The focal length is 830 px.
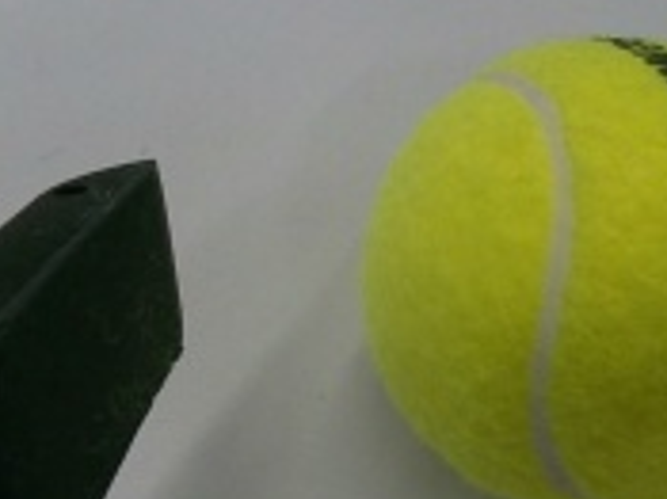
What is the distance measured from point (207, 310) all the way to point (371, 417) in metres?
0.033

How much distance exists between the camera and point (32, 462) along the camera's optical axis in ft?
0.246

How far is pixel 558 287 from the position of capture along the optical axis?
86 millimetres

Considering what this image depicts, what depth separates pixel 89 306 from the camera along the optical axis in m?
0.084

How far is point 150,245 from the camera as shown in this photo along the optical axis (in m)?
0.096

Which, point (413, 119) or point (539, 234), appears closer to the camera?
point (539, 234)

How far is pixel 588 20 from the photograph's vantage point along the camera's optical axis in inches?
7.15

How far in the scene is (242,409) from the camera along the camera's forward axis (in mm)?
137

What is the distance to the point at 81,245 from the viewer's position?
0.274ft

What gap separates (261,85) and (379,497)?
0.273 ft

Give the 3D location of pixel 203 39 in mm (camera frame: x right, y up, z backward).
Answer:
(-25, 42, -173)

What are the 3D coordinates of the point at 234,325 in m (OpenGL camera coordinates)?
(-0.016, -0.013, -0.144)

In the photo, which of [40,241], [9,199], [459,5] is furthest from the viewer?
[459,5]

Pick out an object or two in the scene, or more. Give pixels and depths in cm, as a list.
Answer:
- yellow tennis ball (600, 279): 8.4 cm

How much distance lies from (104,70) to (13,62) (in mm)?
16

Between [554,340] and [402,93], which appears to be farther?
[402,93]

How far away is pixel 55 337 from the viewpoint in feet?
0.257
